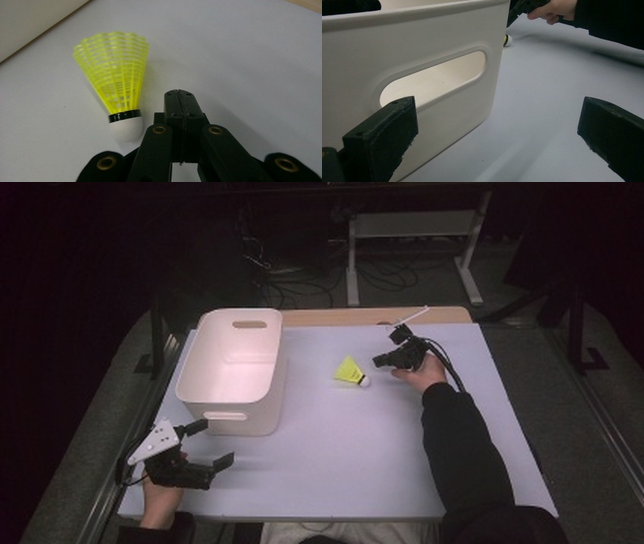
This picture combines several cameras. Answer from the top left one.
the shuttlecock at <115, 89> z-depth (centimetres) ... 12.7
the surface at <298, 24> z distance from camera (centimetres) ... 16.0
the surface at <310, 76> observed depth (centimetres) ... 13.6
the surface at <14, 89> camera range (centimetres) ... 19.9
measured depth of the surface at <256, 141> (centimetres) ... 12.3
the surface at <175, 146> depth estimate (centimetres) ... 7.4
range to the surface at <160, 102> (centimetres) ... 15.3
